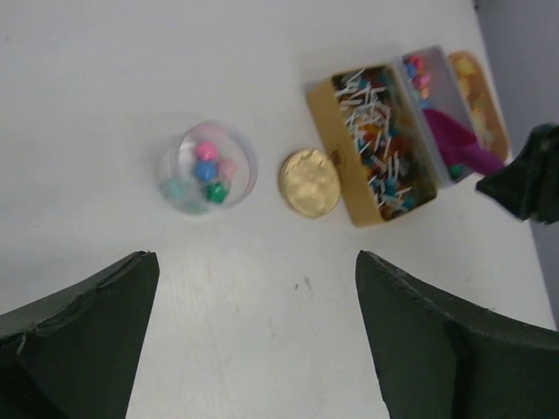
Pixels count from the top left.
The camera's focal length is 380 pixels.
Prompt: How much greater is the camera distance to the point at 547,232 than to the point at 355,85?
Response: 23.3 cm.

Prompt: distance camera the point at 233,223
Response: 41.2 cm.

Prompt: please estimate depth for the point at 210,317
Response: 38.3 cm.

